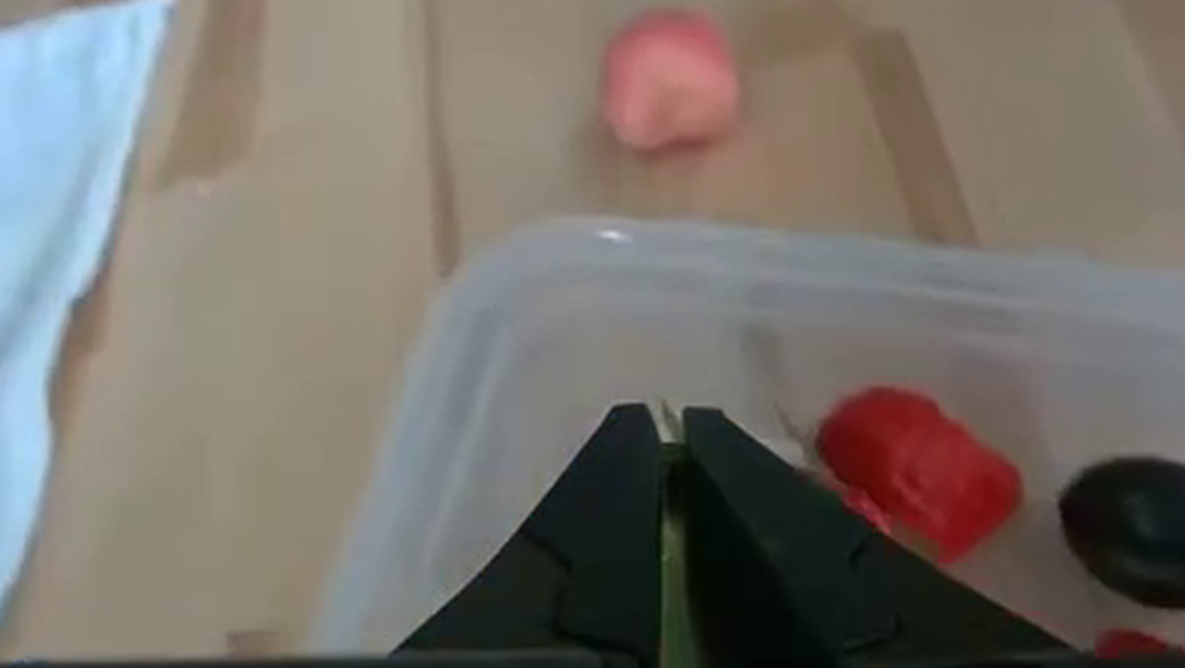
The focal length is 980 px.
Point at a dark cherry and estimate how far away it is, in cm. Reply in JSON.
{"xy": [1147, 510], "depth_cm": 15.3}
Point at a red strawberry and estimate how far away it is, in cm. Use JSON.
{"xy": [897, 449], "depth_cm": 15.9}
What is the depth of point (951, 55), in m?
0.226
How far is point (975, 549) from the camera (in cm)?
17.2
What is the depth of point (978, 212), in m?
0.207
